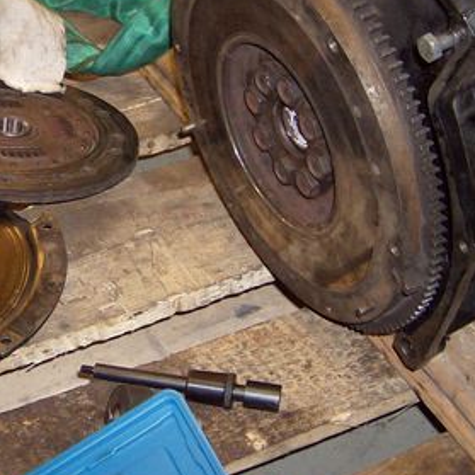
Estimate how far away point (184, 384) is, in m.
0.752
